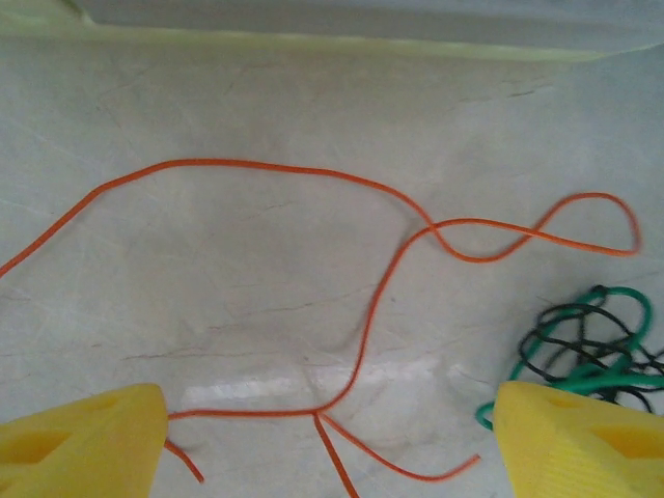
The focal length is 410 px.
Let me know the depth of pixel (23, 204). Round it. 11 centimetres, roughly.
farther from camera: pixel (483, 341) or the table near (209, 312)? The more distant is pixel (483, 341).
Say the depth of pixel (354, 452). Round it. The camera is 15 centimetres from pixel (354, 452).
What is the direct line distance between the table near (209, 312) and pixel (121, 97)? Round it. It comes to 7 centimetres.
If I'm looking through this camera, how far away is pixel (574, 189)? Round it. About 15 centimetres from the camera.
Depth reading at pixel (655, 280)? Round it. About 17 centimetres from the camera.
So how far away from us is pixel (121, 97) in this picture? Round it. 11 centimetres from the camera.
